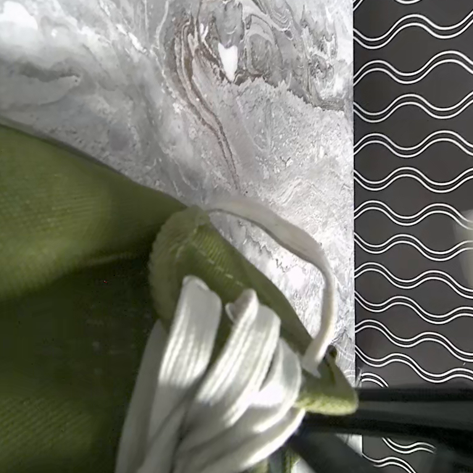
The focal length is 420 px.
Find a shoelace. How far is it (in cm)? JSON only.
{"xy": [215, 415], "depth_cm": 8.7}
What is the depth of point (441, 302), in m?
0.556
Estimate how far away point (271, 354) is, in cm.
9.4
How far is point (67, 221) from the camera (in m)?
0.105
